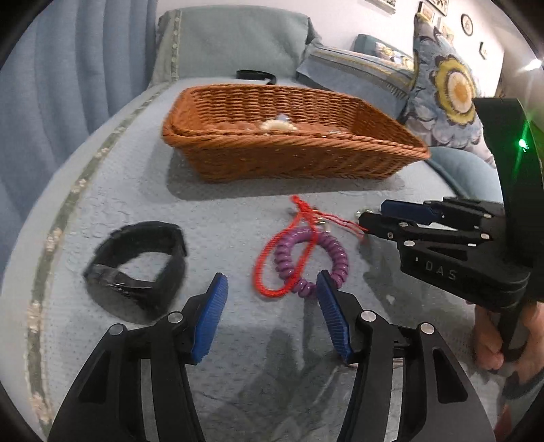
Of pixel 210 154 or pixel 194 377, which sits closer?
pixel 194 377

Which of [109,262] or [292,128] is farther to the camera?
[292,128]

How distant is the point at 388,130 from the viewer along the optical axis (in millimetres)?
246

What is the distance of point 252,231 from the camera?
158 mm

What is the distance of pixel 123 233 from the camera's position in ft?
0.375

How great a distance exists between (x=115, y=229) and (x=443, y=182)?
54.3cm

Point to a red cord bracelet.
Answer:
(272, 265)

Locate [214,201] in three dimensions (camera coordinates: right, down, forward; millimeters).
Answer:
(-50, -20, 175)

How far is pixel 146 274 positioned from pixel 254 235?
0.084 m

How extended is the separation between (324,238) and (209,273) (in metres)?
0.087

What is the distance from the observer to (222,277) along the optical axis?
0.111 m

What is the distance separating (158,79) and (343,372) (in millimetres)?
1170

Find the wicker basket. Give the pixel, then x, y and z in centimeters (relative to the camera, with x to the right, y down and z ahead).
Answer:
(288,163), at (1.5, -5.4, 18.0)

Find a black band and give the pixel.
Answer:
(255, 75)

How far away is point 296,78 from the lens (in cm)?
89.1

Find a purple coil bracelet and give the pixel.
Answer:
(312, 258)

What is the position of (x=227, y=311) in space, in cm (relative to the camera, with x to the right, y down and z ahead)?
(-2.7, 5.2, 11.5)

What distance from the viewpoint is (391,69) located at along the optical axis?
0.423 metres

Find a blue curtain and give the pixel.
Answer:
[68,85]

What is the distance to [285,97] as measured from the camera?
0.273m

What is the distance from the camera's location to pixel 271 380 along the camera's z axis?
0.295 ft

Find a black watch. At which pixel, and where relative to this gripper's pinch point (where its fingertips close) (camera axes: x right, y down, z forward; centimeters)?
(136,269), offset (-9.6, -0.3, -0.8)

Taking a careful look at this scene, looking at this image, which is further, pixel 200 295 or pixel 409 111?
pixel 409 111
